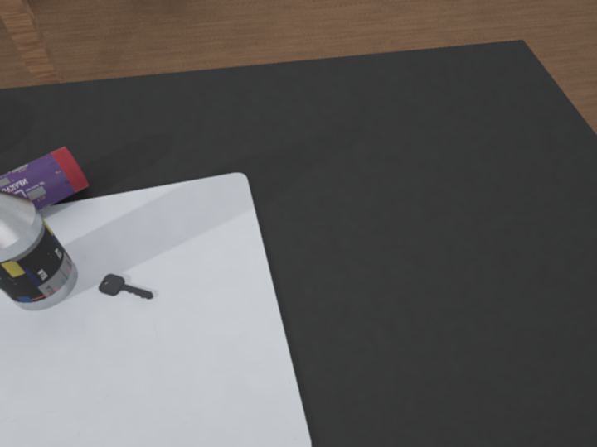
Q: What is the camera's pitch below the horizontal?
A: 53 deg
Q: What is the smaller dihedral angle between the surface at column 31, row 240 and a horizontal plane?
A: 90 deg
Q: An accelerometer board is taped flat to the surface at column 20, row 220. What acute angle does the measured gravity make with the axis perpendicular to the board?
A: 57 deg
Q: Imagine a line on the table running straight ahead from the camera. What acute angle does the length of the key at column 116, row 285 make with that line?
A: 71 deg
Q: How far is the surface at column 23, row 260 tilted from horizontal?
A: 90 deg
